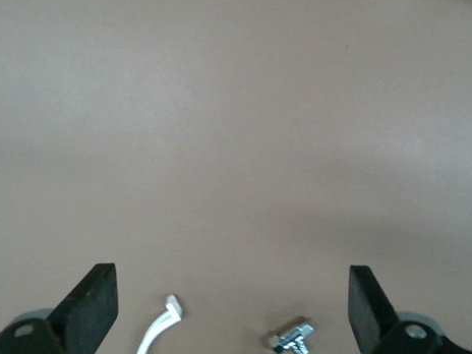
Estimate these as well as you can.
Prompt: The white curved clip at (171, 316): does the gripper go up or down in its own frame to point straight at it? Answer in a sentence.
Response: To aim directly at the white curved clip at (171, 316), the end effector must shift, in its own frame, down.

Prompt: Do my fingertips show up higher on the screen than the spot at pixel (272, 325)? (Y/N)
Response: Y.

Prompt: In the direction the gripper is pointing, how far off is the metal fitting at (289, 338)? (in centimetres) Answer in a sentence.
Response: In the pointing direction, the distance still to close between the jaws and the metal fitting at (289, 338) is 32.7 centimetres.

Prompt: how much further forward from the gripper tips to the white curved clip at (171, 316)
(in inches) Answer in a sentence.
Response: The gripper's remaining advance to be level with the white curved clip at (171, 316) is 12.9 inches.

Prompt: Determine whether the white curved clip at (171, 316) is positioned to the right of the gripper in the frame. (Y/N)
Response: N

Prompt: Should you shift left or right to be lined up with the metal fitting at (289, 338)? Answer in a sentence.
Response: In the photo, the metal fitting at (289, 338) is found to the right of the gripper.

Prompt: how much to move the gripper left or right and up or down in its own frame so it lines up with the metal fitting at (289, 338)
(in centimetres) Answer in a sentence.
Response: Aligning the claw with the metal fitting at (289, 338) in gripper coordinates takes 5.1 centimetres to the right and 22.7 centimetres down.

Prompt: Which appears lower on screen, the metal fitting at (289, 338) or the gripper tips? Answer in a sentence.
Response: The metal fitting at (289, 338) is lower in the picture.

